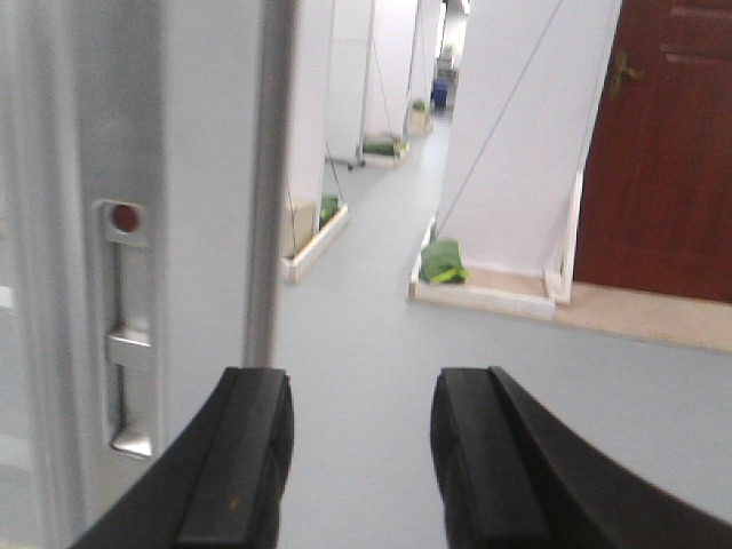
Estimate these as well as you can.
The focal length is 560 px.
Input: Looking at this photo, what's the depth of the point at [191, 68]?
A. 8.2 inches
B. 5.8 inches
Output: A
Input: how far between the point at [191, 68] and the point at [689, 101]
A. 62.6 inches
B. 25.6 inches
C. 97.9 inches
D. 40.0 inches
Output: C
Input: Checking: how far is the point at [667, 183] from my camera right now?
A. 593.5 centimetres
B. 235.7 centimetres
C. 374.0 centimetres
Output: B
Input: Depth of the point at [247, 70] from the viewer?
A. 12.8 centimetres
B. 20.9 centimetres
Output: B
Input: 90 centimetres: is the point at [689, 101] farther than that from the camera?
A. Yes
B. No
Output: A
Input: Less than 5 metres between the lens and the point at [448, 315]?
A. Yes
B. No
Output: A
